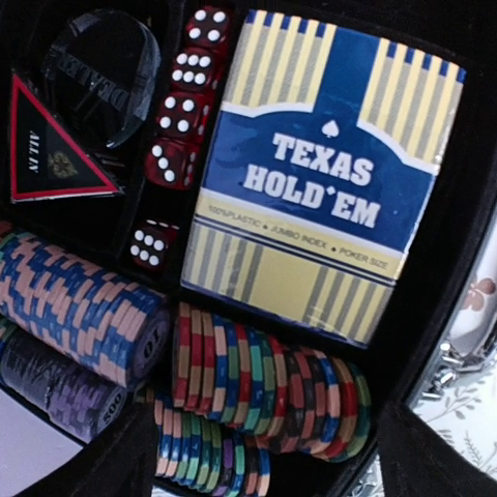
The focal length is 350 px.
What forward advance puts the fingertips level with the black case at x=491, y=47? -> About 3.3 cm, forward only.
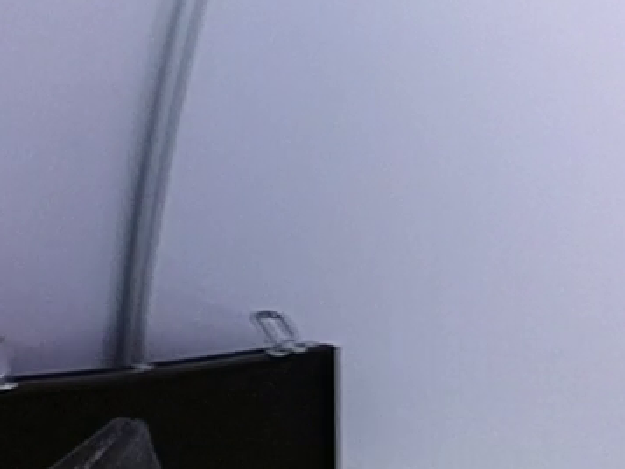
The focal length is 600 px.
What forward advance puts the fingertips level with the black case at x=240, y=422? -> About 19.3 cm, forward only.
